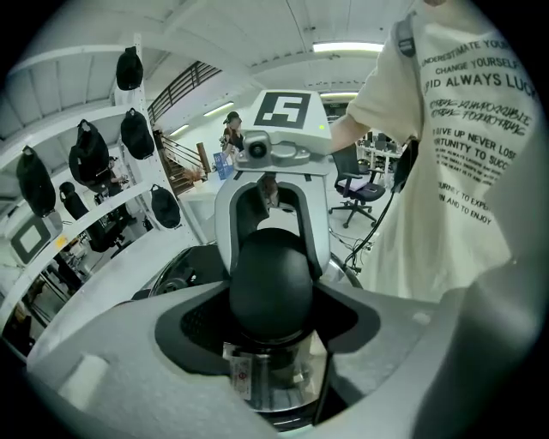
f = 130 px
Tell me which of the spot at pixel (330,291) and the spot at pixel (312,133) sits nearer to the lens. Closer: the spot at pixel (330,291)
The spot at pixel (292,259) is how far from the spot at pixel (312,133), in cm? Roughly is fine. That's roughly 11 cm.
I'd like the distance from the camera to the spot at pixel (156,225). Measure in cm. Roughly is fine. Looks like 96 cm.
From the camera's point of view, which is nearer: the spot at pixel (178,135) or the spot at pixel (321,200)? Closer: the spot at pixel (321,200)
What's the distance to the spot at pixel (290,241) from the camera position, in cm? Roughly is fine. Maybe 11 cm.
